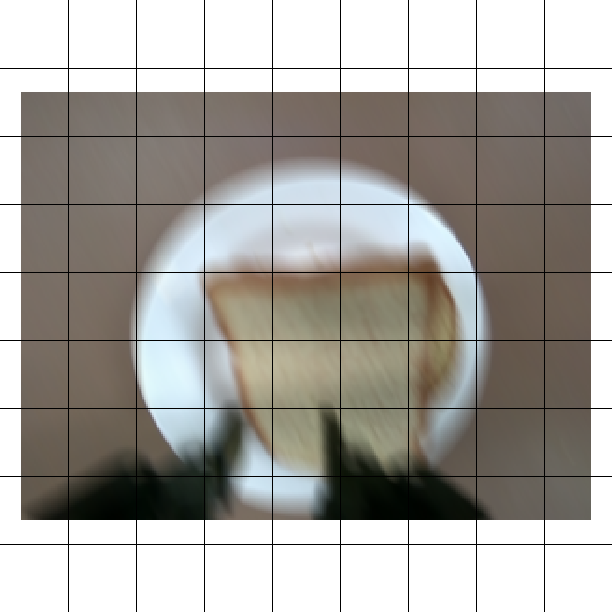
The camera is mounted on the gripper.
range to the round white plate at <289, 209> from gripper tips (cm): 12.7
